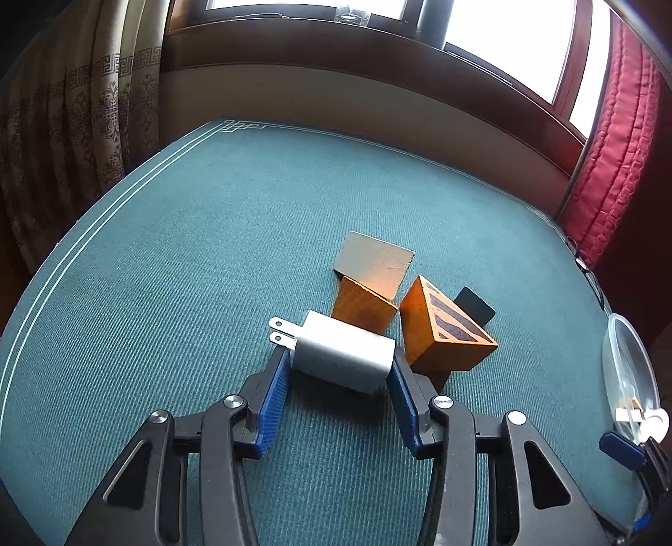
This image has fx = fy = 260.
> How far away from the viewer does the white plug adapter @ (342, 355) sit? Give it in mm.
The depth is 106 millimetres.
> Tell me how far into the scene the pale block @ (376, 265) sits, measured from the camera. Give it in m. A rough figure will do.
Its depth is about 0.15 metres.
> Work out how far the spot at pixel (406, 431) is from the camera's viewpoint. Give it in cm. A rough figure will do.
Around 8 centimetres.
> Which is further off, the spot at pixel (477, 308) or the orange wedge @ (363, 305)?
The spot at pixel (477, 308) is deeper.
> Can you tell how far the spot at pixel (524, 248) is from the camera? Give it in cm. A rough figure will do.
29 centimetres, roughly.
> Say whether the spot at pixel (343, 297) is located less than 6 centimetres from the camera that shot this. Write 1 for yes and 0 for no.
0
